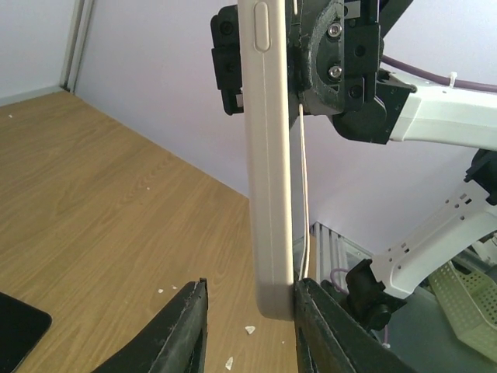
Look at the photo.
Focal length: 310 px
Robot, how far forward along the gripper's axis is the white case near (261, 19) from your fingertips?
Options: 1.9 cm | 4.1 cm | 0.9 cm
1.9 cm
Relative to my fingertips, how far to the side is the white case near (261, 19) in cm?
Right 0.3 cm
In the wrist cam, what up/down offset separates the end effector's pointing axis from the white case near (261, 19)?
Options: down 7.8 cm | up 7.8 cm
up 7.8 cm
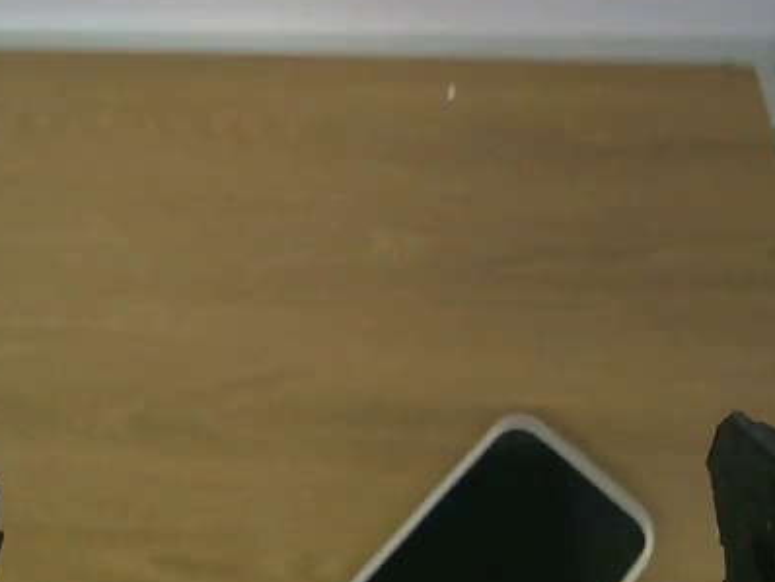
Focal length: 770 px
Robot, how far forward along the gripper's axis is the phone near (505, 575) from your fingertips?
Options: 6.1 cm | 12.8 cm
12.8 cm
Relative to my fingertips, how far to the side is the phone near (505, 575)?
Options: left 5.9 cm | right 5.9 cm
right 5.9 cm
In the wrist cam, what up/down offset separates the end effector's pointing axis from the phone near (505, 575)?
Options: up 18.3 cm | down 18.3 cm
down 18.3 cm
